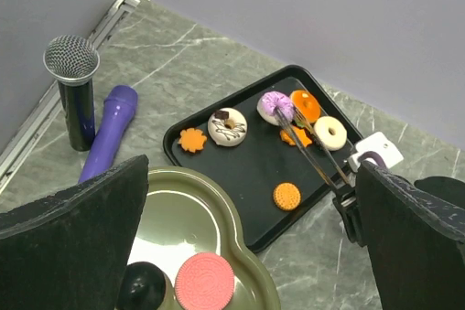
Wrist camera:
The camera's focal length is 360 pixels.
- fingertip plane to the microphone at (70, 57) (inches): 7.8
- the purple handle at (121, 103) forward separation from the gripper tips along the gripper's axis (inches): 11.2
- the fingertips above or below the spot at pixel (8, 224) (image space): above
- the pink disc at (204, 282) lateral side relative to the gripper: left
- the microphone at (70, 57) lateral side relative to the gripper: left
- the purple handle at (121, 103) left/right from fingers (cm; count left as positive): 21.6
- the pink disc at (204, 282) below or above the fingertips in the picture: below
